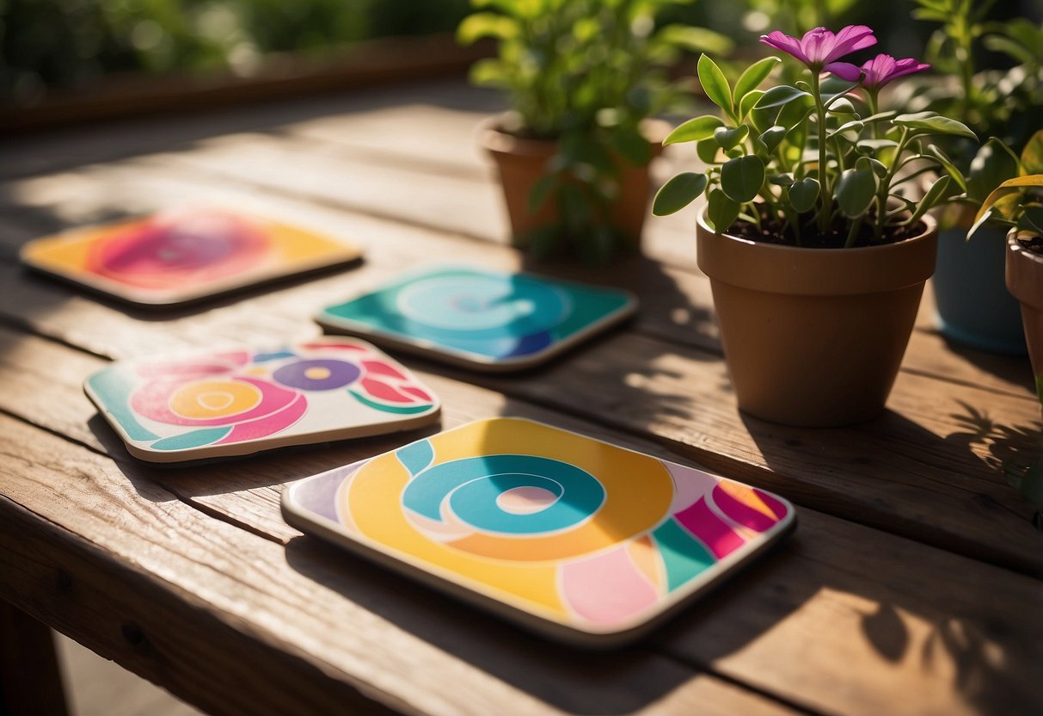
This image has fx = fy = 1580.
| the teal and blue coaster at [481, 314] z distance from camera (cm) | 56.3 |
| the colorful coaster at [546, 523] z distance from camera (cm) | 41.0 |
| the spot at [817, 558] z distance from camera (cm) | 40.9 |
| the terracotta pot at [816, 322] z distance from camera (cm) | 45.3 |
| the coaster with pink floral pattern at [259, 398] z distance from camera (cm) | 48.4 |
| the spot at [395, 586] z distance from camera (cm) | 39.8 |
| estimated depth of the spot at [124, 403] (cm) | 48.4 |
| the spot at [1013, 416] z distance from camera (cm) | 47.7 |
